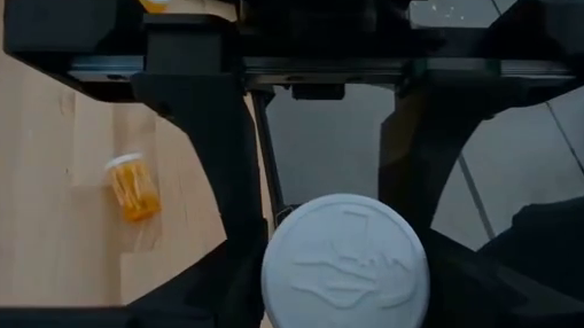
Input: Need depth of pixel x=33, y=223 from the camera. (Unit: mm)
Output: 383 mm
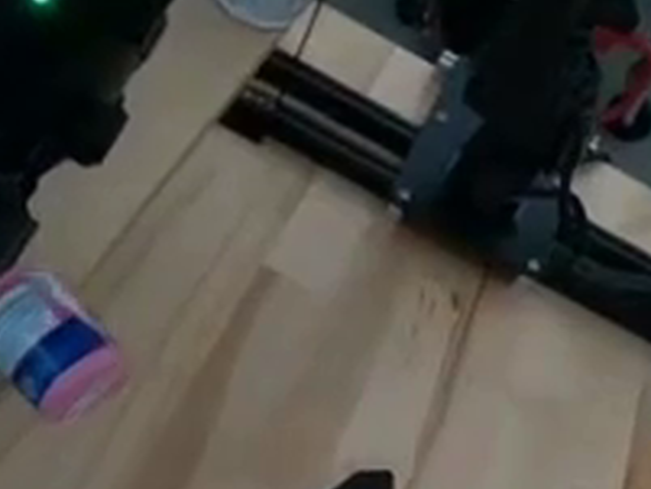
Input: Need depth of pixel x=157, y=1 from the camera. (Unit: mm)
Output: 316 mm
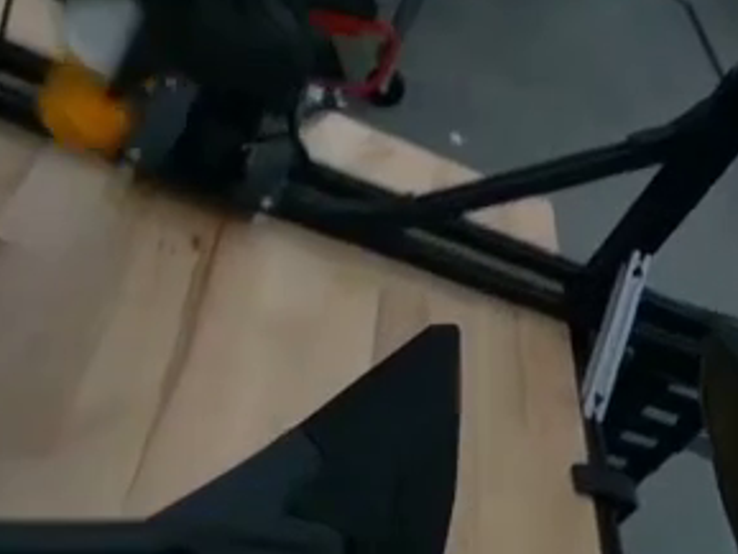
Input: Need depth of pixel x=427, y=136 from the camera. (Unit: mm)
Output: 2692 mm
